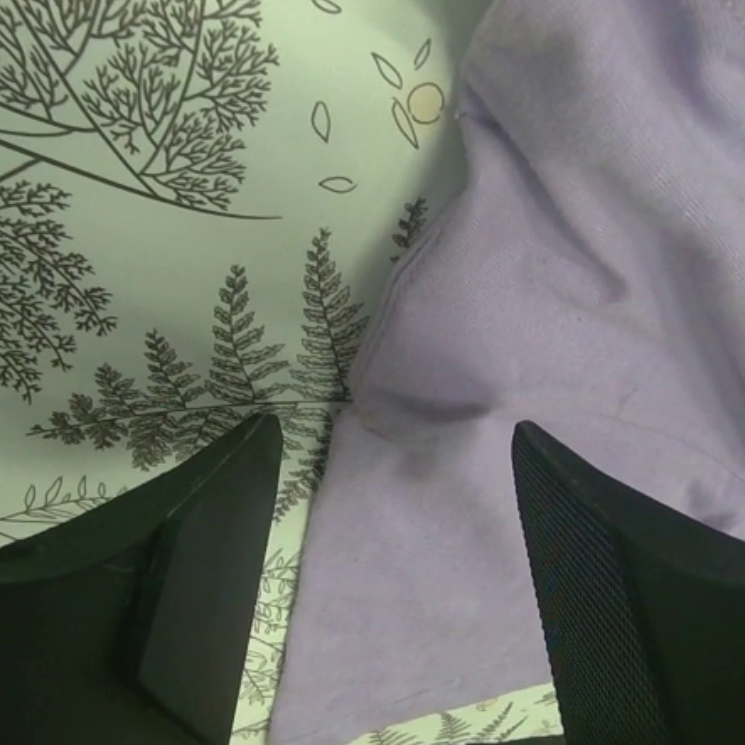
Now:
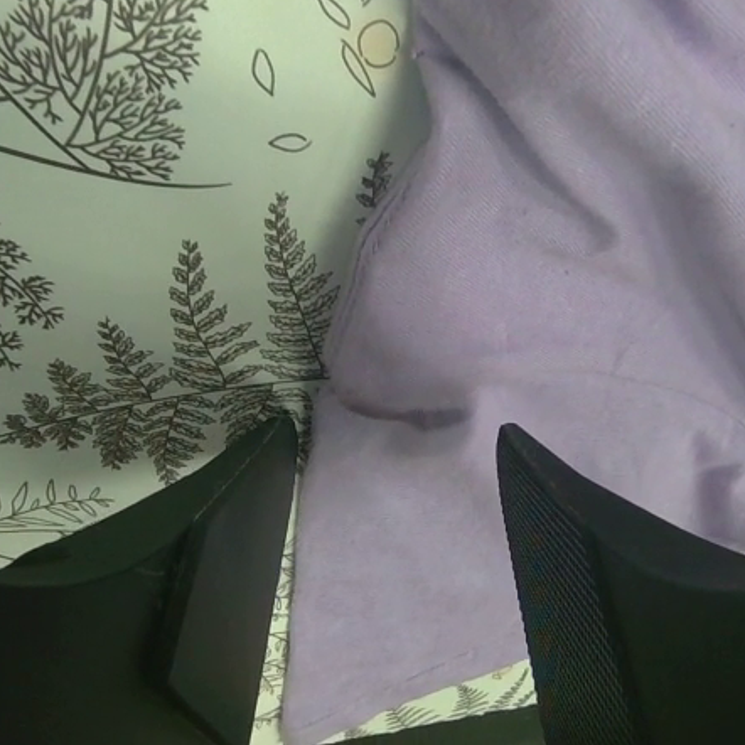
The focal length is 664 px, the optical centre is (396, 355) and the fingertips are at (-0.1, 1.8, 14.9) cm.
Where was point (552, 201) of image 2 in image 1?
[571, 254]
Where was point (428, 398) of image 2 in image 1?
[441, 426]
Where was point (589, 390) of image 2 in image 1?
[591, 431]
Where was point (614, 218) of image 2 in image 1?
[627, 274]
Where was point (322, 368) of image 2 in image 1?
[345, 391]
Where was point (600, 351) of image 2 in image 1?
[605, 395]
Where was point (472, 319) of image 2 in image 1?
[488, 356]
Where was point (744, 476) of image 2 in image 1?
[736, 526]
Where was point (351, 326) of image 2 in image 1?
[378, 354]
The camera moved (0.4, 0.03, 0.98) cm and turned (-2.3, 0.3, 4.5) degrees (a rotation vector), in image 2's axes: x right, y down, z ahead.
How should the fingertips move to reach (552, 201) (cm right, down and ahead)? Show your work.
In image 1: (571, 254)
Lens distortion: small
With the camera's turn undone = (571, 254) rotated by (2.3, -0.3, -4.5) degrees = (559, 213)
Parallax in y = 213 − 201 = 12 px
Pixels from centre = 213 − 355 = -142 px
Depth = (focal length × move down − pixels from centre × move ahead) / parallax = (664 × 0.03 − (-142) × 0.98) / 12 = (19.92 − (-139.16)) / 12 = 159.08 / 12 = 13.3 cm
Right of the camera = (x − centre x) × depth / focal length = (552 − 396) × 13.3 / 664 = 3.1 cm
Down from the camera = (y − centre y) × depth / focal length = (201 − 355) × 13.3 / 664 = -3.1 cm
Offset = (right, down, depth) − fingertips = (3.1, -3.1, 13.3) − (-0.1, 1.8, 14.9) = (3.2, -4.9, -1.6) cm
Would closing now pinch that exact spot? no
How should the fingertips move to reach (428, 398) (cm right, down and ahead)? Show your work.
In image 1: (441, 426)
Lens distortion: small, but there's too little parallax to triangulate reliably
Estimated depth ≈ 15.7 cm
Right of the camera = (x − centre x) × depth / focal length = (428 − 396) × 15.7 / 664 = 0.8 cm
Down from the camera = (y − centre y) × depth / focal length = (398 − 355) × 15.7 / 664 = 1.0 cm
Offset = (right, down, depth) − fingertips = (0.8, 1.0, 15.7) − (-0.1, 1.8, 14.9) = (0.9, -0.8, 0.8) cm
Would closing now pinch that exact spot? maybe
